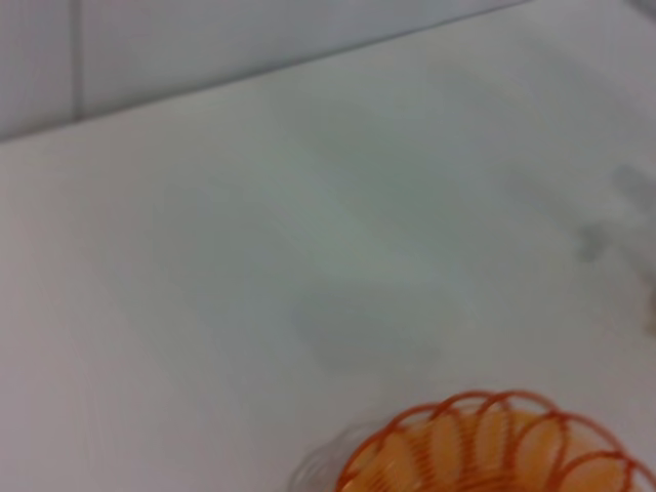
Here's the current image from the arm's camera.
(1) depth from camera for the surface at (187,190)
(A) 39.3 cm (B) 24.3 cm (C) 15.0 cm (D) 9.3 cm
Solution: A
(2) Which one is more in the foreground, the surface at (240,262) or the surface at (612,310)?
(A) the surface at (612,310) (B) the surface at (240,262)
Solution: B
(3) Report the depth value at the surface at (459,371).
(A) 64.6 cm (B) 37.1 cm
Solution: B
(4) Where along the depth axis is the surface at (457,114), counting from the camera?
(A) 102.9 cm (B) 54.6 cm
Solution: B
